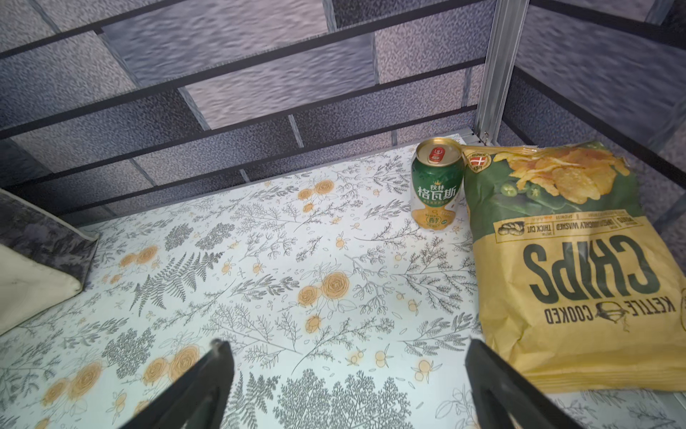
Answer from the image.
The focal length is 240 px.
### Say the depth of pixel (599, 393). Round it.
22 cm

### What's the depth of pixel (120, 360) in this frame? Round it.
33 cm

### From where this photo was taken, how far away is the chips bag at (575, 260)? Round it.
24 cm

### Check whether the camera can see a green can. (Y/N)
Y

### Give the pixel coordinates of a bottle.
can't see any bottle

